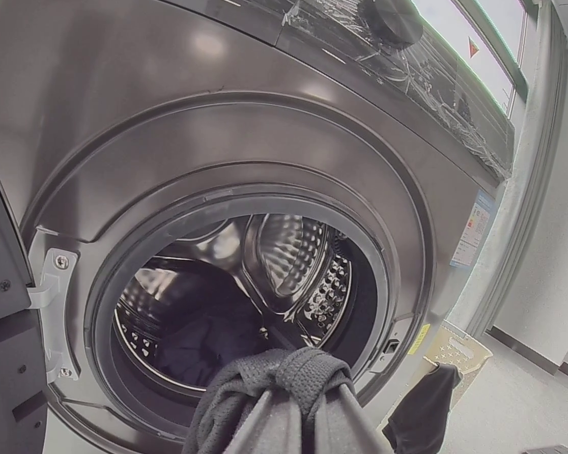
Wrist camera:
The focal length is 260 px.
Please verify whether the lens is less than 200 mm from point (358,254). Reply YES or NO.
NO.
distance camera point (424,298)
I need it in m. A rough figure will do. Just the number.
0.32
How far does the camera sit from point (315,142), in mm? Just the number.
207
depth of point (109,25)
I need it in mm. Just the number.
125
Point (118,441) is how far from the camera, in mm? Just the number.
227
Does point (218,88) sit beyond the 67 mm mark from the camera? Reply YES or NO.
YES.
